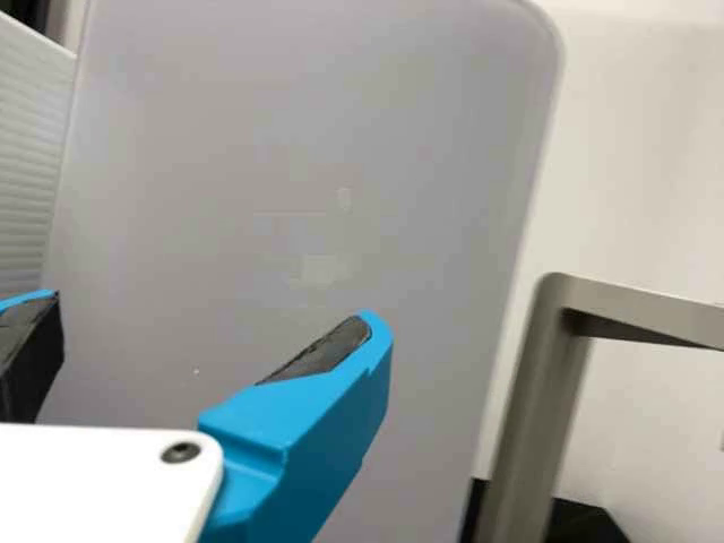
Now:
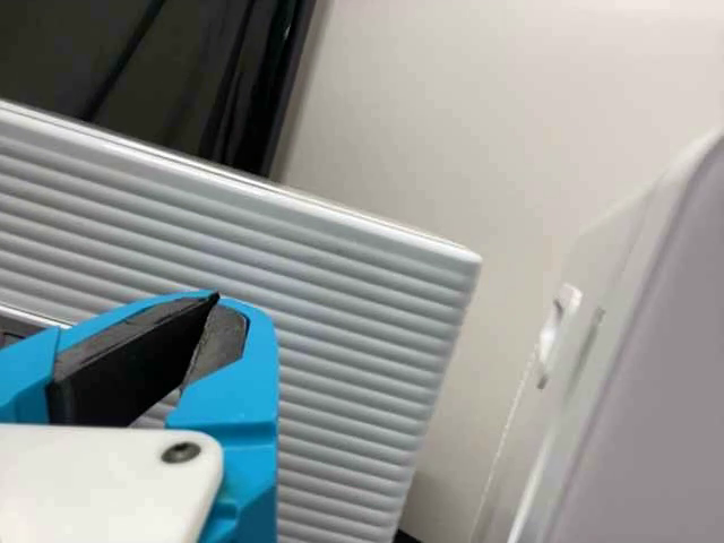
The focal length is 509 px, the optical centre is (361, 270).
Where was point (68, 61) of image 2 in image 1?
out of view
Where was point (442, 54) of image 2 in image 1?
out of view
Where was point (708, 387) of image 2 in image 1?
[114, 65]
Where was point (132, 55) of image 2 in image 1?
out of view
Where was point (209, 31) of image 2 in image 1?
out of view
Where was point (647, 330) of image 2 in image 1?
[88, 45]
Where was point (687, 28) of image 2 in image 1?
out of view
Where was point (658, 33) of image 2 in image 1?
out of view
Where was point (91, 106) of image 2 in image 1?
out of view
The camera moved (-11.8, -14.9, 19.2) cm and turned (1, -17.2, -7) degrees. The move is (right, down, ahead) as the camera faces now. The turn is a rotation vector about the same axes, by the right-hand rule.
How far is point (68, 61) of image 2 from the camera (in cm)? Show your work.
Same point in image 1: out of view, so can't triangulate
Estimated depth: about 41.2 cm
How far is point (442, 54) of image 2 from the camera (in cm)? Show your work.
Same point in image 1: out of view, so can't triangulate
Estimated depth: about 51.3 cm
